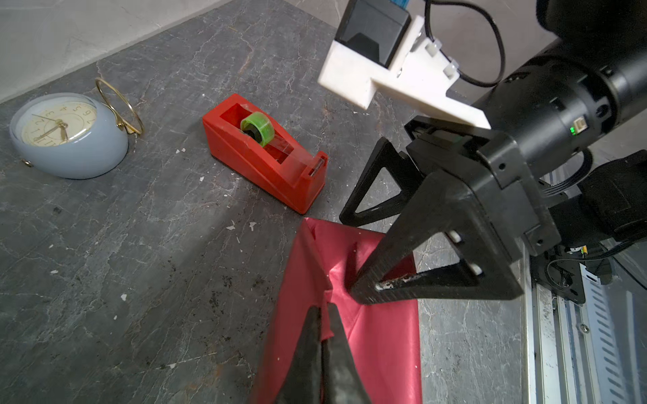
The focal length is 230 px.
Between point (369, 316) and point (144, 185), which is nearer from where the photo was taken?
point (369, 316)

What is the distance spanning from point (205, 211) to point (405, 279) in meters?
0.241

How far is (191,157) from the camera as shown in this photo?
0.998ft

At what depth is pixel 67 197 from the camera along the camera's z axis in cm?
24.9

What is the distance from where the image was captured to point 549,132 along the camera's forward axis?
0.111 meters

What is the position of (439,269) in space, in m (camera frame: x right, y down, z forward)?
(0.063, 0.040, 0.122)

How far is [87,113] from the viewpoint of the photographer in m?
0.244

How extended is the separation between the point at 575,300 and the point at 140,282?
0.542 metres

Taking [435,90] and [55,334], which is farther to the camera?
[55,334]

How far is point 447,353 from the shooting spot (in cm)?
25.2

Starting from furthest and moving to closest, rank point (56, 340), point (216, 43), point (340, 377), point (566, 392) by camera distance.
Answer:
point (216, 43)
point (566, 392)
point (56, 340)
point (340, 377)

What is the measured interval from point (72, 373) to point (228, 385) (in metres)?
0.125

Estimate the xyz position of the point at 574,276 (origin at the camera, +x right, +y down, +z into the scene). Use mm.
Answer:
(358, 114, 321)

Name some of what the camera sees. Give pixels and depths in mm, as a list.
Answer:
- paper (378, 332): 127 mm

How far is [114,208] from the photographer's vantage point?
9.96 inches

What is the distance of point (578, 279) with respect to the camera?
322 mm

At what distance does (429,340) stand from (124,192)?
0.387 metres

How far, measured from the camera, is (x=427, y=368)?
24.1 cm
